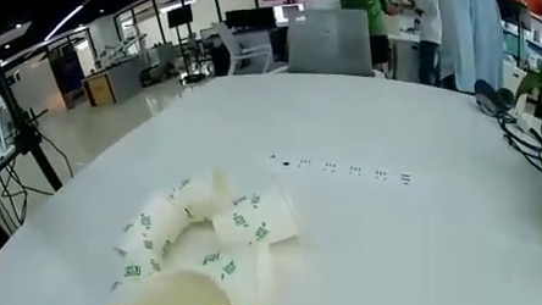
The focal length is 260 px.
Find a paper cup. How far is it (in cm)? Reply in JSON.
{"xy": [260, 217], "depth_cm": 26.7}
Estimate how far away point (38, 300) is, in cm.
28.2
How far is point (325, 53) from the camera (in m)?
1.163
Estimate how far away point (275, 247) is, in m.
0.299
